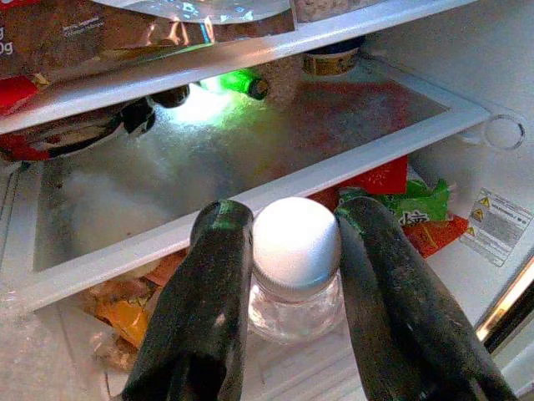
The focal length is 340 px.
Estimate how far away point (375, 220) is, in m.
0.082
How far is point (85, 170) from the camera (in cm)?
44.2
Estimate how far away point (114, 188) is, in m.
0.416
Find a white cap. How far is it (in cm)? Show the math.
Position in the image: (296, 241)
Opposite edges: (295, 197), (299, 300)
Size in the image = √((299 - 295)² + (300 - 197)²) = 103 px
Physical size ≈ 2.9 cm
Depth = focal length · physical size / size in the image = 340 · 2.9 / 103 = 9.6 cm
